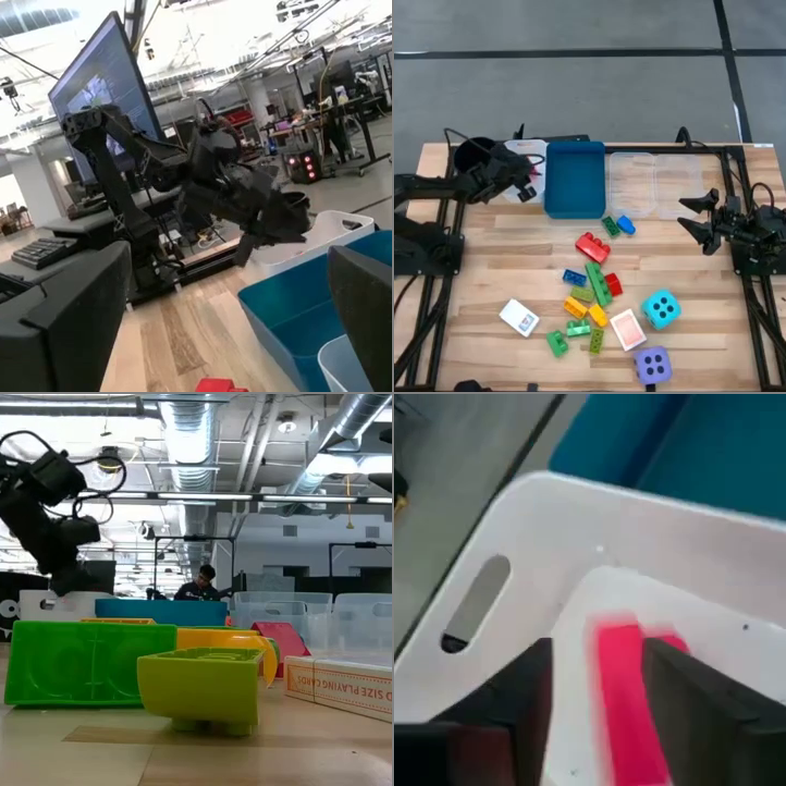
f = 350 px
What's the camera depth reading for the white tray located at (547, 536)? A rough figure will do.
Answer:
approximately 177 millimeters
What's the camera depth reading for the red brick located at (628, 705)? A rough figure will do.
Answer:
approximately 135 millimeters
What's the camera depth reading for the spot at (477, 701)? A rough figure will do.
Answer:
approximately 65 millimeters
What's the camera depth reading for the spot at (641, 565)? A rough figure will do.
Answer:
approximately 189 millimeters
